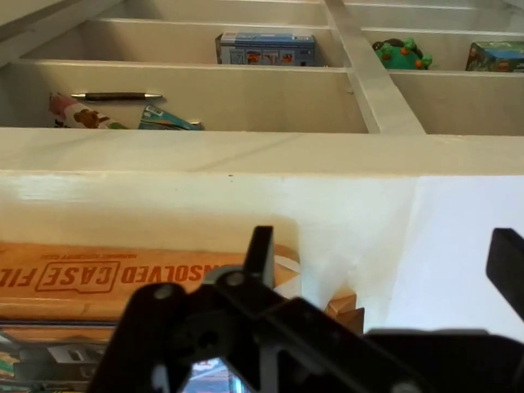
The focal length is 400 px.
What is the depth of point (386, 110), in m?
0.44
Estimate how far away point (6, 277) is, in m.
0.27
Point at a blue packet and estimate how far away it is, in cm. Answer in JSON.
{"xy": [156, 119], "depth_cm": 63.6}
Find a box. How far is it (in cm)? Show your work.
Location: (244, 48)
Edges: (216, 47), (314, 50)
Size in the image = √((314 − 216)² + (50 − 47)²) = 98 px
Physical size ≈ 19.9 cm
Depth = focal length × physical size ÷ size in the image = 400 × 19.9 ÷ 98 = 81.2 cm
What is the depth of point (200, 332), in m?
0.11
